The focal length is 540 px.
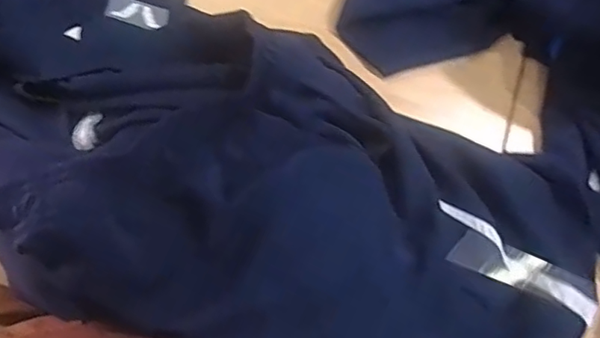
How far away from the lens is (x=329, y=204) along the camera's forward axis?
429 mm

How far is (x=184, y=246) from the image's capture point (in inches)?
14.99

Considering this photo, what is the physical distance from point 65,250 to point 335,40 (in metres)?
0.330

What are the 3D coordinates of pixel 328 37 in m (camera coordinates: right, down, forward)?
(0.026, -0.132, 0.547)

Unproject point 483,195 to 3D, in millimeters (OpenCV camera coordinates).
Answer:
(166, 23, 544)

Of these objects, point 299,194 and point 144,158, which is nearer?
point 144,158

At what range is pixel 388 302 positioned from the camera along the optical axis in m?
0.455

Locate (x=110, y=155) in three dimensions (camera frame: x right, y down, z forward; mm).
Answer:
(-132, -9, 365)

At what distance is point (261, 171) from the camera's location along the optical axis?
0.410 meters

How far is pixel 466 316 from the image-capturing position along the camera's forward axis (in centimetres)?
49.7

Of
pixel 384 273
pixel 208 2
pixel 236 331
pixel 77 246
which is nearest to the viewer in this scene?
pixel 77 246

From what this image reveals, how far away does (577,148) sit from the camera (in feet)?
1.864

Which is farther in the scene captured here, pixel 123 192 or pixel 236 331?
pixel 236 331

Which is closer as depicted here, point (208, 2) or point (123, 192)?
point (123, 192)

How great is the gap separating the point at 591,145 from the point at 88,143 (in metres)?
0.467

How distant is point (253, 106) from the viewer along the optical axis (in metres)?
0.423

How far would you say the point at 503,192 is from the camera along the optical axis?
0.553 metres

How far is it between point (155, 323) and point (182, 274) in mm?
39

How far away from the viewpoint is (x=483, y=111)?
1.867 ft

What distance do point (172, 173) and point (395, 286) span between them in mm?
202

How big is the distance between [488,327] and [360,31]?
0.296m

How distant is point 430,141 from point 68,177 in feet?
1.067

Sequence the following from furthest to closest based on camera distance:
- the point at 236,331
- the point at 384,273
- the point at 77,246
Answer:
the point at 384,273
the point at 236,331
the point at 77,246
